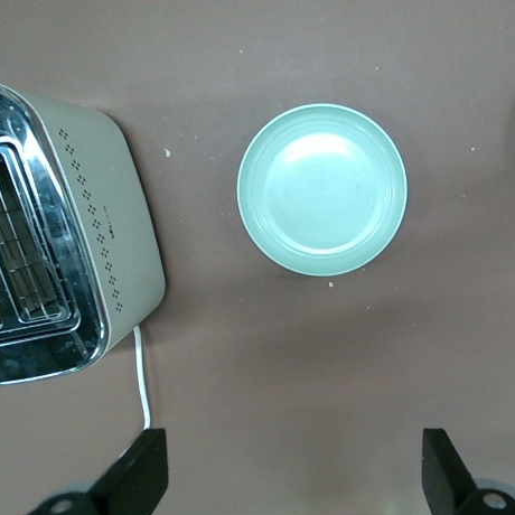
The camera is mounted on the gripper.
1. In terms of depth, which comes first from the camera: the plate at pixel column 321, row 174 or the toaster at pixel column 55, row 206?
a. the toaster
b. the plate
a
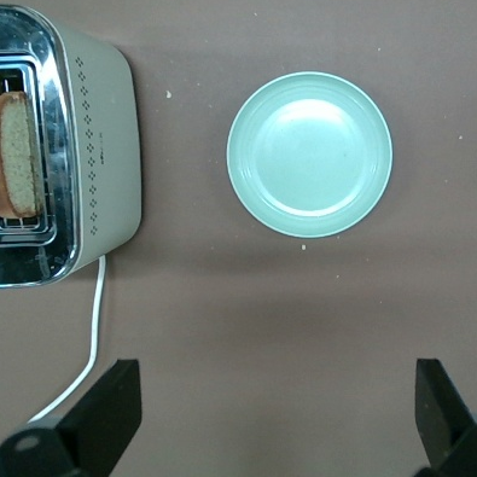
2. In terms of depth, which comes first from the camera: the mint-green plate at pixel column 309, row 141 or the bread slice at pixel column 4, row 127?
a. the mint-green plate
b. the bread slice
b
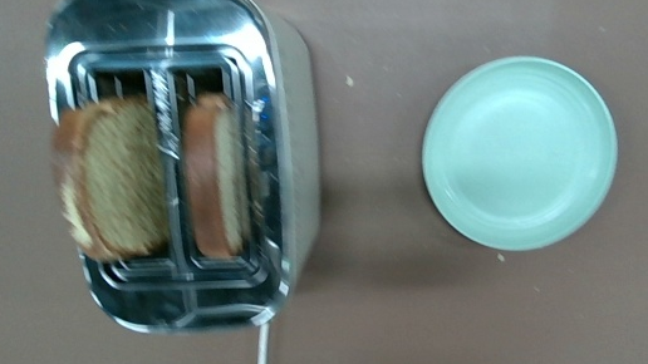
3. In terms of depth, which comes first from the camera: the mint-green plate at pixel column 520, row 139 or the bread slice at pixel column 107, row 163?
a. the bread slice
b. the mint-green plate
a
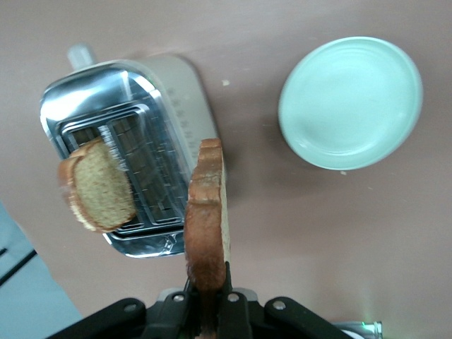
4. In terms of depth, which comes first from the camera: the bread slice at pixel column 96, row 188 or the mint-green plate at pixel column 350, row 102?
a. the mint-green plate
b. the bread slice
b
